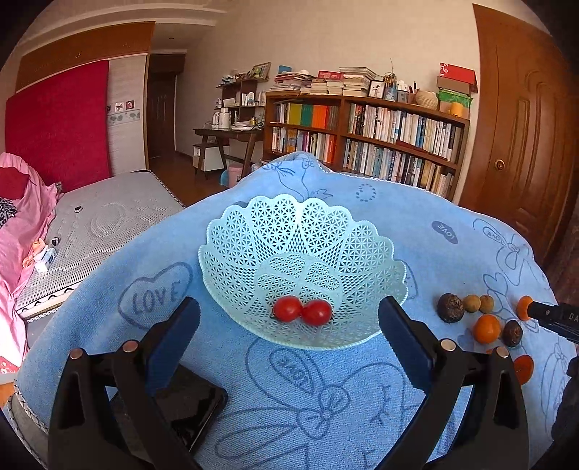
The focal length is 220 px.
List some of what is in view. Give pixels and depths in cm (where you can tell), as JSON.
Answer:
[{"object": "wooden door", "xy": [521, 145]}, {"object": "bookshelf", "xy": [366, 141], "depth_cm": 130.1}, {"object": "bed", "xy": [109, 221], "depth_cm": 97.9}, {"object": "black phone", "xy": [188, 409], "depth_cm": 11.5}, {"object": "pale green lattice basket", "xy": [347, 231], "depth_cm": 29.2}]

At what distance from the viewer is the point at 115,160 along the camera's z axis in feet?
8.01

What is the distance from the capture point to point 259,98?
81.29 inches

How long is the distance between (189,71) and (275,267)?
504.2 cm

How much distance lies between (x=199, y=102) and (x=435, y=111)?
379.2 centimetres

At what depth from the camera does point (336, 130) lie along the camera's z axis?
139.5 cm

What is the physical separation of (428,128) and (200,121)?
3651 millimetres

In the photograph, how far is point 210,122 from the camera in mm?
2536

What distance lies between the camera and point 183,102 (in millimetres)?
3815

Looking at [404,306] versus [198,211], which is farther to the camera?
[198,211]

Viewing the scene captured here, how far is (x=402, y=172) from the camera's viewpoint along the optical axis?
1.19 m

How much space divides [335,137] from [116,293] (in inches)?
62.36

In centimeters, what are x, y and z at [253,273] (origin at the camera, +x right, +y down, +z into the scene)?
(-3.9, 4.3, 25.5)

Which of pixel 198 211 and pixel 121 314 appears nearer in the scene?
pixel 121 314

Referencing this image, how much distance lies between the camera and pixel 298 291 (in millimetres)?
241

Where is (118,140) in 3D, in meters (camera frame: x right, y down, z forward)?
(-2.499, -1.435, 2.360)

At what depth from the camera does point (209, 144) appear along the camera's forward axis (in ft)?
8.88

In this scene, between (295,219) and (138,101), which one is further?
(138,101)
